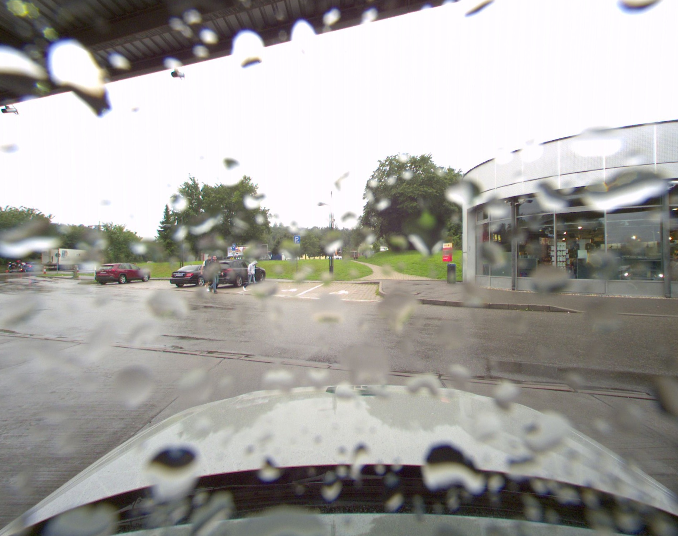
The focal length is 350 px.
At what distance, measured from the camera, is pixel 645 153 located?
1042 centimetres

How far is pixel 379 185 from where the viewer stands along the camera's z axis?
41.1 m

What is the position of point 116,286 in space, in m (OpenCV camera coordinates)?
(-16.04, 1.27, 25.66)

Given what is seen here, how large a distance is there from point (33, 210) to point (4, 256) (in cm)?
934

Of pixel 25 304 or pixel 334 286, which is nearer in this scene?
pixel 25 304

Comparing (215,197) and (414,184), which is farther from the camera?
(215,197)

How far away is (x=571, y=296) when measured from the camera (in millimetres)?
11176

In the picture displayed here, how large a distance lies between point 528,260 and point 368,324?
363 inches

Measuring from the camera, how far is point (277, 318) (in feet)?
29.6

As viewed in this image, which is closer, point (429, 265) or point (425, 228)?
point (429, 265)

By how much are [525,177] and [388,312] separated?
8.04 meters

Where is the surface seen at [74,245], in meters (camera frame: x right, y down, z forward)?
(-60.74, -5.14, 81.59)

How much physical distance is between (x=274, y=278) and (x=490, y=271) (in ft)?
52.2

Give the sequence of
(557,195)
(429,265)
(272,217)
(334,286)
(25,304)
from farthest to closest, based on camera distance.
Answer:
(272,217), (429,265), (334,286), (25,304), (557,195)

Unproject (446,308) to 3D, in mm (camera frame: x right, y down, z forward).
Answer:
(3143, 1157, 10004)

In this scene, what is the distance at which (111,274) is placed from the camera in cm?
2725

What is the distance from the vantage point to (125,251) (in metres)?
75.1

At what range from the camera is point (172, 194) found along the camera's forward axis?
55.5 meters

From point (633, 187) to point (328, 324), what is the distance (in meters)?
11.4

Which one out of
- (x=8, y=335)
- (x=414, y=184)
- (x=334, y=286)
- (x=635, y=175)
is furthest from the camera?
(x=414, y=184)

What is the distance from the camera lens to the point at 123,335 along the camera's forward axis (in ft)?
23.7

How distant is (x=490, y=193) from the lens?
1423 cm

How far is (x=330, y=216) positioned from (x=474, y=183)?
10295 millimetres
